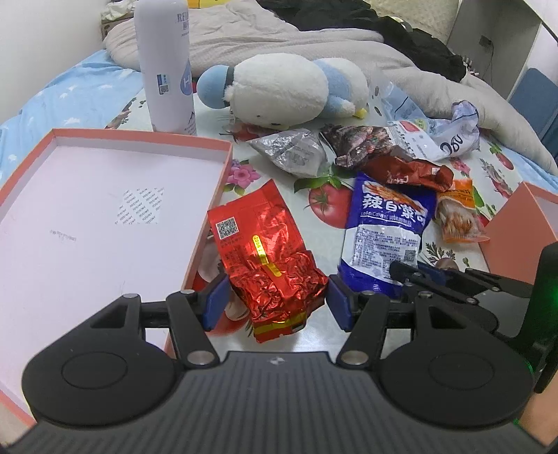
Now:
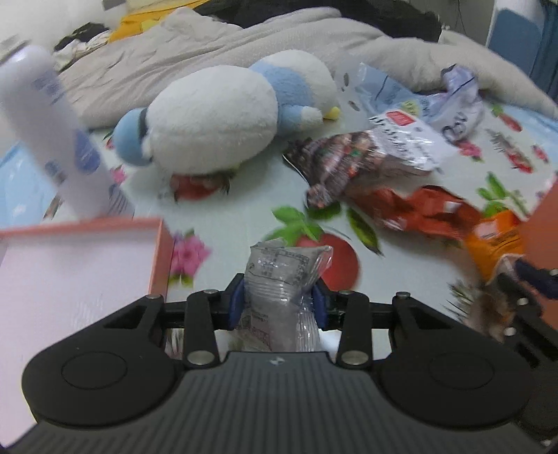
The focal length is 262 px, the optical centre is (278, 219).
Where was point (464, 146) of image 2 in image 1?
[456, 163]
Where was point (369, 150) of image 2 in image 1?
[385, 139]
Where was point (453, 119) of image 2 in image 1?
[451, 139]
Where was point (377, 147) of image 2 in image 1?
[390, 139]
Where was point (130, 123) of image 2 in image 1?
[219, 74]
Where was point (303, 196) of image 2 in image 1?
[332, 161]
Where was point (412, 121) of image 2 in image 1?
[418, 130]
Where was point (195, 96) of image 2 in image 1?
[277, 69]
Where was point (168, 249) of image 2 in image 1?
[228, 168]
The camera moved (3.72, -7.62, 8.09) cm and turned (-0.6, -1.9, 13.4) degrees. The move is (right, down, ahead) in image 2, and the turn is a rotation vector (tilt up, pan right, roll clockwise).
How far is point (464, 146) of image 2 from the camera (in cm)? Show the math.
In image 1: (456, 163)
Lens distortion: too large to triangulate
Depth ≈ 30.8 cm
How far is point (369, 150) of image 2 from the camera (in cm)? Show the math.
In image 1: (385, 139)
Lens distortion: too large to triangulate
Depth ≈ 23.2 cm
